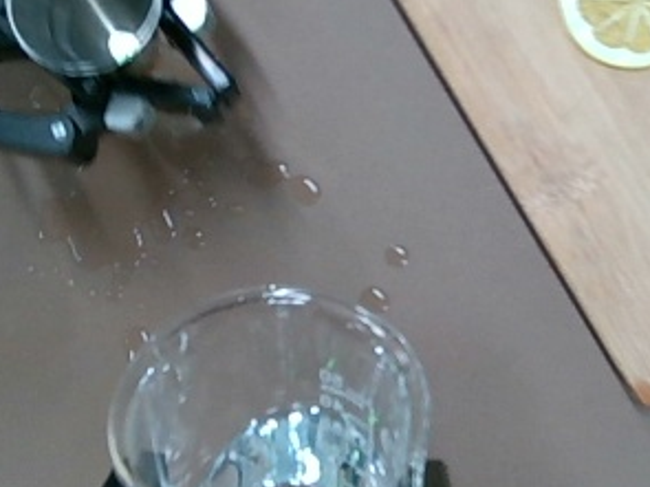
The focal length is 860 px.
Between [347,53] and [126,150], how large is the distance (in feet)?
0.37

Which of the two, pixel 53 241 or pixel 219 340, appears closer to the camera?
pixel 219 340

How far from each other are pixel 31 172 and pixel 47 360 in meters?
0.09

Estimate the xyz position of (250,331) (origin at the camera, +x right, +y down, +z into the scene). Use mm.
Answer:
(-15, 18, 177)

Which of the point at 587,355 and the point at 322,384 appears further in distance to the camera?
the point at 587,355

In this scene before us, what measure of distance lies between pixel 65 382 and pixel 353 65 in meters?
0.20

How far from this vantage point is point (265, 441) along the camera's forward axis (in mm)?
165

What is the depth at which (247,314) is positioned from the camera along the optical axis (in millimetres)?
178

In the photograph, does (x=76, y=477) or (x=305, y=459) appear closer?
(x=305, y=459)

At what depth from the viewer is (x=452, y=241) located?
1.221 ft

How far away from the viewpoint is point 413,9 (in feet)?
1.18

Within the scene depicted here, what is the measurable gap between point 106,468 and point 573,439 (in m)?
0.21

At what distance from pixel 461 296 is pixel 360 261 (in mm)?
47

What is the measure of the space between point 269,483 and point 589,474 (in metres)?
0.24

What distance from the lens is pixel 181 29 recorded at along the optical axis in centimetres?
26.7

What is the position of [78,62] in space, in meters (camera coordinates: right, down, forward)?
(-0.072, -0.053, 0.249)

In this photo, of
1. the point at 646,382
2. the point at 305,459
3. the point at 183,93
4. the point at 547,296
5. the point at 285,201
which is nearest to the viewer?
the point at 305,459

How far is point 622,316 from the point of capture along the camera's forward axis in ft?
1.12

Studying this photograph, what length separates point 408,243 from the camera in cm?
37.6

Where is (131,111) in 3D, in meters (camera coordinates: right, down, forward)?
(-0.062, -0.043, 0.273)

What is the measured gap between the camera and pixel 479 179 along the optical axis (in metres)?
0.37

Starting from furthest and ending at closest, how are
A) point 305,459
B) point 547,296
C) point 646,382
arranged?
point 547,296 → point 646,382 → point 305,459

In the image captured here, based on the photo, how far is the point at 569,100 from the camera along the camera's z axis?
345 mm
